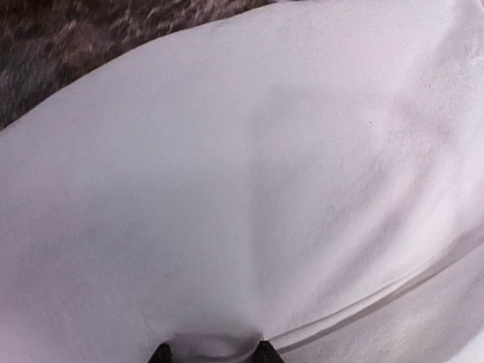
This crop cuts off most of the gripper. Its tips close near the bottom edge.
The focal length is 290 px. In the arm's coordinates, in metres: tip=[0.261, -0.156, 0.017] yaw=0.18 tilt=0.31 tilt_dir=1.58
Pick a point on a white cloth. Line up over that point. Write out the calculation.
White cloth: at (266, 174)
Where the gripper would land: (214, 355)
Offset right in the image ≈ 0.017 m
Offset up in the image ≈ 0.063 m
Image right, in the arm's axes = (cos(yaw), sin(yaw)) = (cos(0.18), sin(0.18)) = (0.984, 0.179)
Image up, in the arm's axes = (-sin(yaw), cos(yaw)) = (-0.179, 0.984)
Move = offset right * image right + offset up * image up = 0.017 * (0.984, 0.179) + 0.063 * (-0.179, 0.984) = (0.005, 0.065) m
New position = tip + move = (0.261, -0.156) + (0.005, 0.065) = (0.266, -0.091) m
Distance to move = sqrt(0.005^2 + 0.065^2) = 0.065 m
Lined up already (within 0.02 m)? 0.065 >= 0.02, so no
